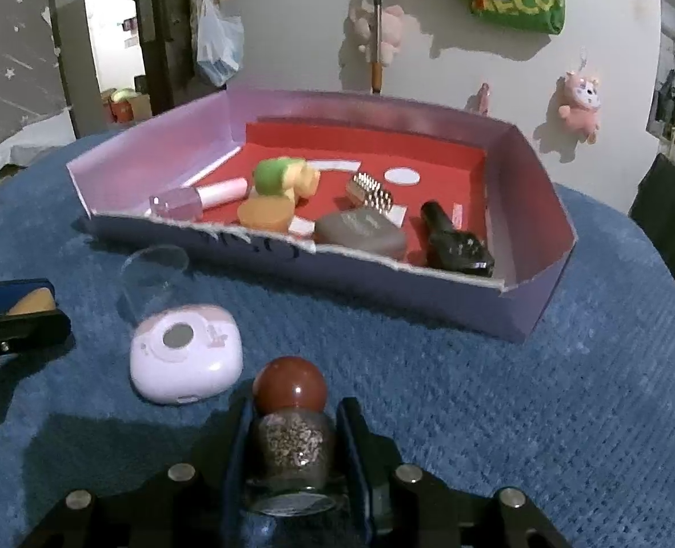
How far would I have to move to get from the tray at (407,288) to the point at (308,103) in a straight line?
About 0.264m.
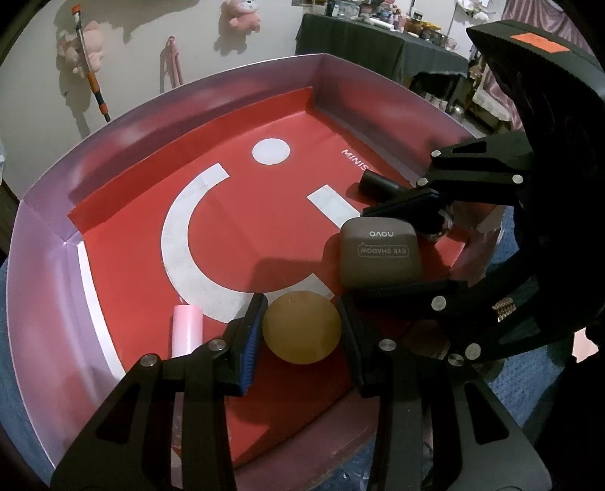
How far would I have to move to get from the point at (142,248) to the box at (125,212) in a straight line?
About 0.043m.
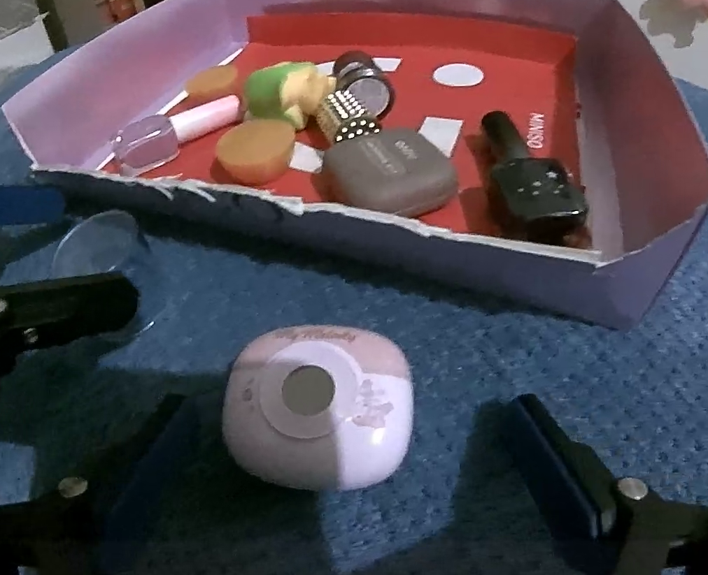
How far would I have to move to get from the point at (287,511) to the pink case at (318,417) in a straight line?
About 0.033m.
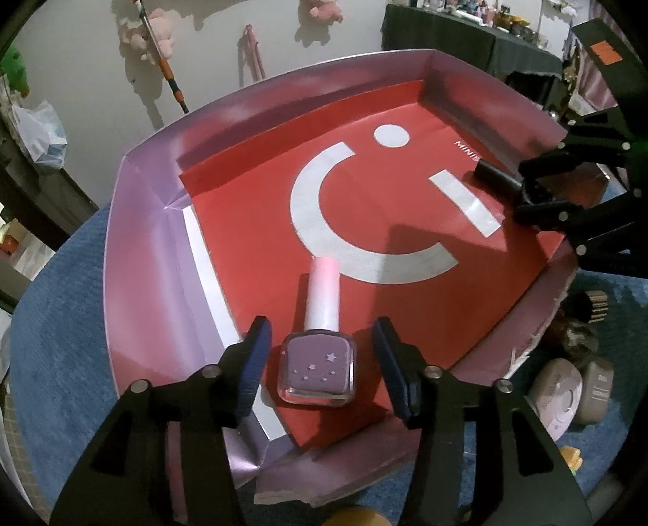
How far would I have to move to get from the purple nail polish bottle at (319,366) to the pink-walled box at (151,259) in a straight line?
About 0.121m.
